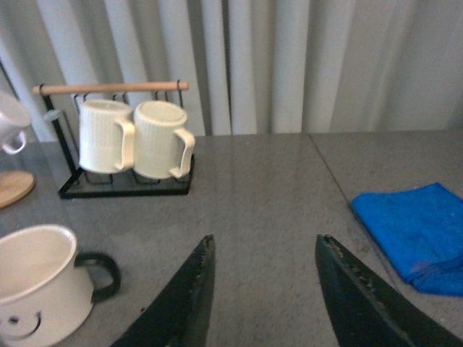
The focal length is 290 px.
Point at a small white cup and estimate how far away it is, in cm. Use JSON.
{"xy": [106, 128], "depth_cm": 41.8}
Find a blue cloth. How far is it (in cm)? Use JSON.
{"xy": [415, 224], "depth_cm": 39.5}
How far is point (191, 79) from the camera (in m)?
0.644
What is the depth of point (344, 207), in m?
0.462
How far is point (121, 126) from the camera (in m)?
0.422
